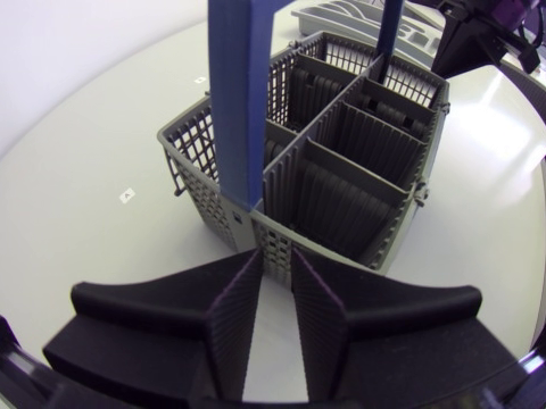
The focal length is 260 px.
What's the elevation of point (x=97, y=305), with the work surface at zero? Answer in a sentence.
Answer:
Its height is 17.5 centimeters.
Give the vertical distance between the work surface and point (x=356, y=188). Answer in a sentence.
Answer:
Its height is 9.4 centimeters.
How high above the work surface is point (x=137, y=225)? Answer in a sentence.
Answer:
It's 0.0 centimeters up.
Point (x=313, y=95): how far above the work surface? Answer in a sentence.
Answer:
Its height is 7.4 centimeters.
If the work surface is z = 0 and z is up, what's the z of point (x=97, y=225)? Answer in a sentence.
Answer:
Its height is 0.0 centimeters.
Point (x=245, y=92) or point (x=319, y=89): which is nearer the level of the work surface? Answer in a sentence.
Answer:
It's point (x=319, y=89).
